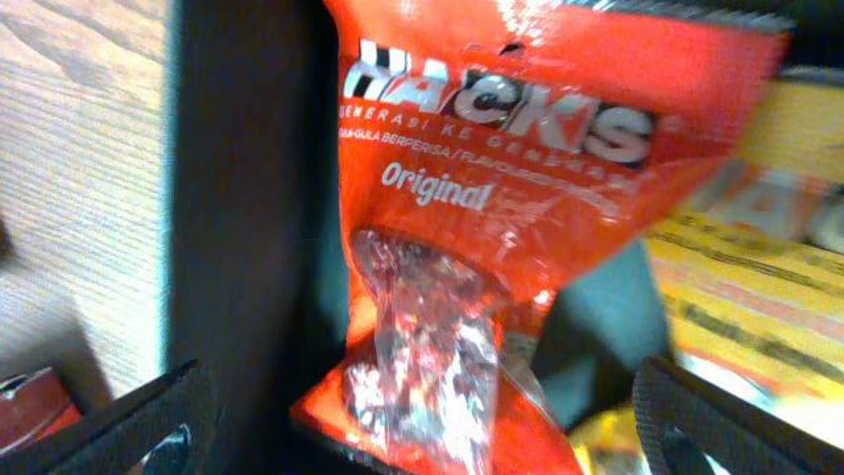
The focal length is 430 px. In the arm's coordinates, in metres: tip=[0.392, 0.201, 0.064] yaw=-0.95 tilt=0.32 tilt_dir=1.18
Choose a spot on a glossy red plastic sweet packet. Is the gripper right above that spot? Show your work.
Glossy red plastic sweet packet: pixel (543, 114)
Spot straight below the gripper: (450, 301)
Gap right in the image ≈ 0.030 m
Gap up in the image ≈ 0.067 m
Image right, in the arm's axes = (cos(yaw), sin(yaw)) = (cos(-0.95), sin(-0.95)) = (0.582, -0.813)
Image up, in the arm's axes = (-sin(yaw), cos(yaw)) = (0.813, 0.582)
Move = gap right * image right + gap up * image up = 0.030 * (0.582, -0.813) + 0.067 * (0.813, 0.582) = (0.072, 0.015) m
Goal = tip + move = (0.392, 0.201) + (0.072, 0.015) = (0.464, 0.216) m
Distance to move = sqrt(0.072^2 + 0.015^2) = 0.074 m
Lined up (within 0.02 m)? 0.074 >= 0.02, so no
